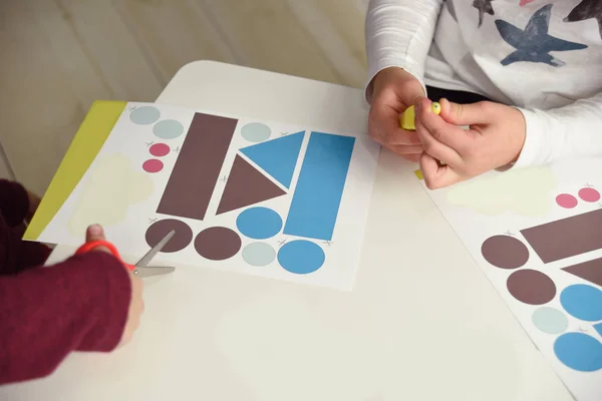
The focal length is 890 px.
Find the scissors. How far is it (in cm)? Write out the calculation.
Pixel: (141, 263)
Endpoints: (75, 251), (175, 268)
Size in the image = sqrt((175 - 75)**2 + (268 - 251)**2) = 101 px
Physical size ~ 9.3 cm
Distance from the camera = focal length * physical size / size in the image = 890 * 9.3 / 101 = 82.0 cm
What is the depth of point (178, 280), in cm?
83.1
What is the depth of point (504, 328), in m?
0.804
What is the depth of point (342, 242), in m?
0.859
